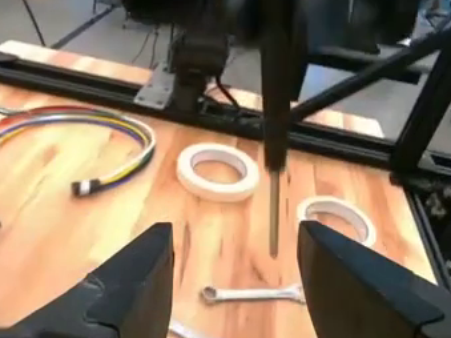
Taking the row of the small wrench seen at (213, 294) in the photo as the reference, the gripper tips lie above it.
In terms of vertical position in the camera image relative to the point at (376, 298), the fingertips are further up.
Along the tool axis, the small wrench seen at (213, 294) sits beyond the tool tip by 10.7 inches.
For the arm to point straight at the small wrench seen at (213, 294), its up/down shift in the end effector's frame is 8.4 inches down.
